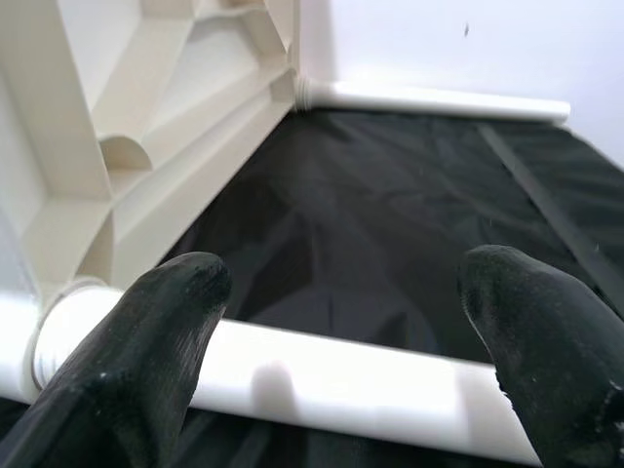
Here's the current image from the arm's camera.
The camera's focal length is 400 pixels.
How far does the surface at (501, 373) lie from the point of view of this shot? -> 81 mm.
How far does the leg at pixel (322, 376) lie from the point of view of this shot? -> 146 mm.
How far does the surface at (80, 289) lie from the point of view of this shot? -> 162 mm.
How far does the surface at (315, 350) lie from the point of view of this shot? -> 153 mm.
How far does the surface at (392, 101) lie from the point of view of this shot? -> 543 mm.
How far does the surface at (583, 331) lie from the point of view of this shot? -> 61 mm.
